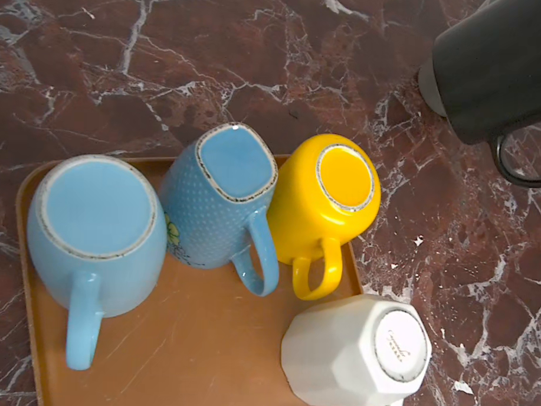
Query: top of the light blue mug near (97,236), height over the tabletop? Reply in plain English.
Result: Measured up from the tabletop, the highest point of the light blue mug near (97,236) is at 10.8 cm.
